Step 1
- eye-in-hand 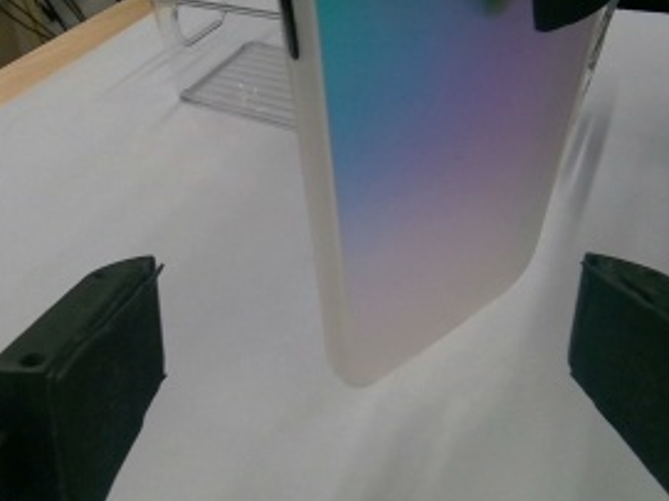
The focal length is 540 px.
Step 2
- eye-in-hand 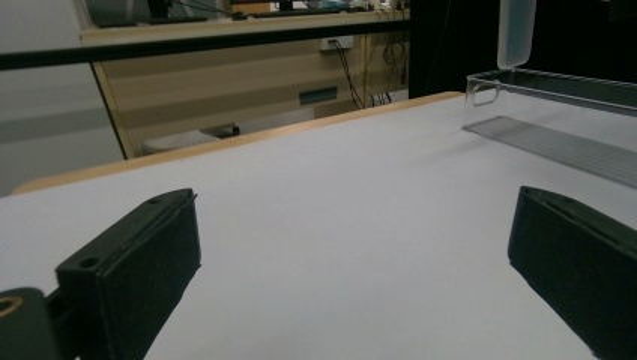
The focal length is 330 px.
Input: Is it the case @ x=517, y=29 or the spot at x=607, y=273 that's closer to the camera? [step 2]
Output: the spot at x=607, y=273
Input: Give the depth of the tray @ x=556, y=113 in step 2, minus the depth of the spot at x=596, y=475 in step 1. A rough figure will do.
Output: 7 inches
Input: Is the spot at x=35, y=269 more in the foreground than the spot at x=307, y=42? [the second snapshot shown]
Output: yes
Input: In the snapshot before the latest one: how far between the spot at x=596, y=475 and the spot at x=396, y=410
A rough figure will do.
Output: approximately 3 inches
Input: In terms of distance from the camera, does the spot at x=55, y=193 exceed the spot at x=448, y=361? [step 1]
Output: yes
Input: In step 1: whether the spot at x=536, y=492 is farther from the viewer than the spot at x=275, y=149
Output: no
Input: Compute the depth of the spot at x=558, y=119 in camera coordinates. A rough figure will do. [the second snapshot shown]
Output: approximately 15 inches
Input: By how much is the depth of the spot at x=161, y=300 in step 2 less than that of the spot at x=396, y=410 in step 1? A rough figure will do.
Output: 5 inches
